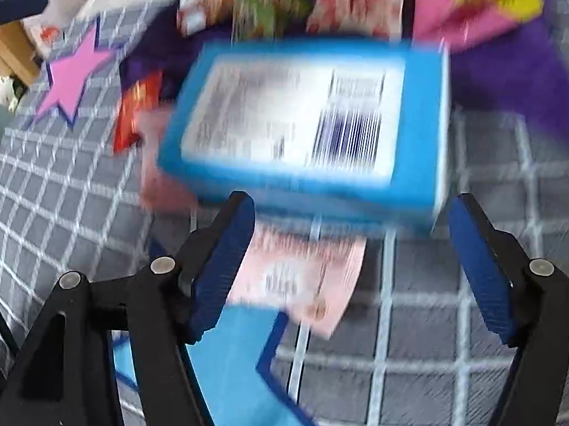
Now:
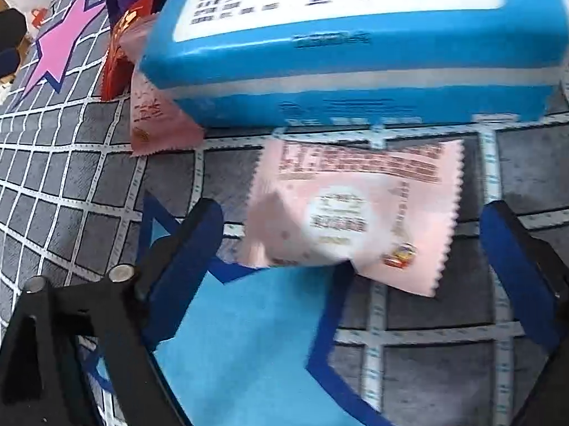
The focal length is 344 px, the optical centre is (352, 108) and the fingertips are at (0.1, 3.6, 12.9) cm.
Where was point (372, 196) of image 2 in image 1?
[304, 271]
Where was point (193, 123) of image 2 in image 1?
[190, 193]
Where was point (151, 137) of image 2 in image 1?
[157, 197]
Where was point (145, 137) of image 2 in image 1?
[152, 197]
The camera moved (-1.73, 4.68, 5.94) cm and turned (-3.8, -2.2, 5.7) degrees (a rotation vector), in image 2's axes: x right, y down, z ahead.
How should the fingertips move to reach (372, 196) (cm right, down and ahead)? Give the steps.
Match in image 1: (304, 271)
Lens distortion: too large to triangulate
Depth ≈ 10.8 cm
Right of the camera = (x - centre x) × depth / focal length = (372 - 352) × 10.8 / 344 = 0.6 cm
Down from the camera = (y - centre y) × depth / focal length = (196 - 108) × 10.8 / 344 = 2.8 cm
Offset = (right, down, depth) - fingertips = (0.6, 2.8, 10.8) - (0.1, 3.6, 12.9) = (0.5, -0.8, -2.1) cm
Would the fingertips close on that exact spot? maybe
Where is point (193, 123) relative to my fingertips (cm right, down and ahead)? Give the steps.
Match in image 1: (190, 193)
Lens distortion: too large to triangulate
Depth ≈ 14.9 cm
Right of the camera ≈ -7.5 cm
Down from the camera ≈ 0.7 cm
Offset = (right, down, depth) - fingertips = (-7.5, 0.7, 14.9) - (0.1, 3.6, 12.9) = (-7.6, -2.9, 2.0) cm
Would the fingertips close on that exact spot? no
